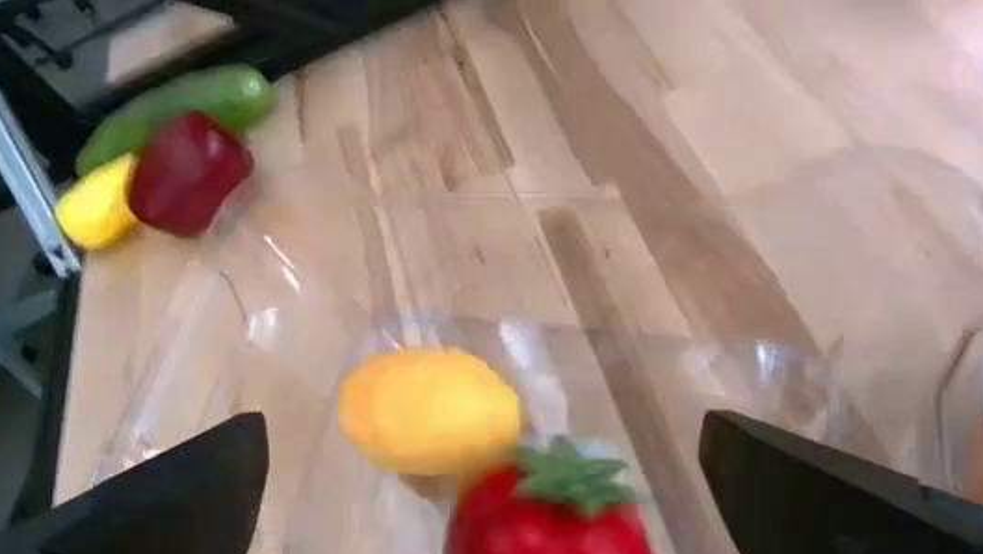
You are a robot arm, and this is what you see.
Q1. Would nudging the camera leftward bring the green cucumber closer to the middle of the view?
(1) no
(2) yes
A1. (2)

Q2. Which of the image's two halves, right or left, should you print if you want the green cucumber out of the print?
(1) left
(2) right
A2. (2)

